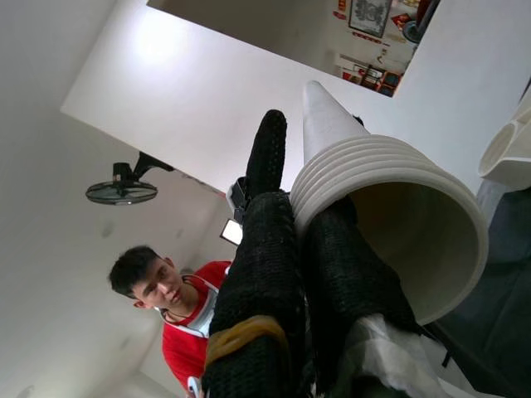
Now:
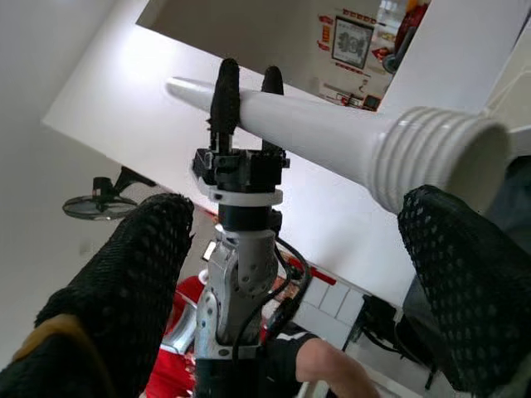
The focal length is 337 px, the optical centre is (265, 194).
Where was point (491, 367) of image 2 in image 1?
on the gripper
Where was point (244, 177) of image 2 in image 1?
moved
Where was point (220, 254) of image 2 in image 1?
moved
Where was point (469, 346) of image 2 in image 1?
on the gripper
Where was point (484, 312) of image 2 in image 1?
on the gripper
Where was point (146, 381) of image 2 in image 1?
on the gripper
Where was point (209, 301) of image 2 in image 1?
moved
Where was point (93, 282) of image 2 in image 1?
on the gripper
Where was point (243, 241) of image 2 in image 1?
moved
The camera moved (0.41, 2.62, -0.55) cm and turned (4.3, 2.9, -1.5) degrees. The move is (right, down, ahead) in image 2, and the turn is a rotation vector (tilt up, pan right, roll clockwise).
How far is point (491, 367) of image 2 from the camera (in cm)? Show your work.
Same point in image 1: it moves with the camera, so can't triangulate
Depth: about 6.3 cm
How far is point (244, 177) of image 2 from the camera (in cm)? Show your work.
Same point in image 1: it moved, so can't triangulate
Depth: about 27.7 cm
